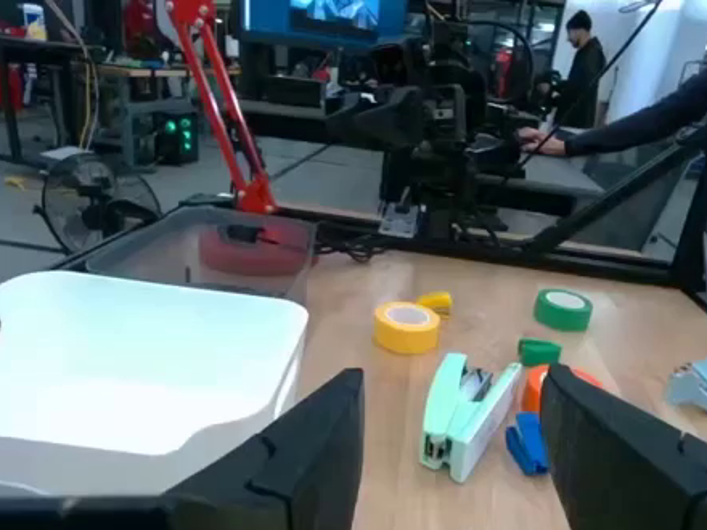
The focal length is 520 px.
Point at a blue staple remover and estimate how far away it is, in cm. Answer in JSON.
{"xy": [694, 391], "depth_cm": 44.0}
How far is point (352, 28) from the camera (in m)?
1.115
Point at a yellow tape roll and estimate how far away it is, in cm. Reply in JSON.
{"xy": [405, 322], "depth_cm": 50.2}
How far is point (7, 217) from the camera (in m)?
3.077
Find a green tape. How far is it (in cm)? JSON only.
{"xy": [563, 312], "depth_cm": 56.0}
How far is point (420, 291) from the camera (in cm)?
61.1
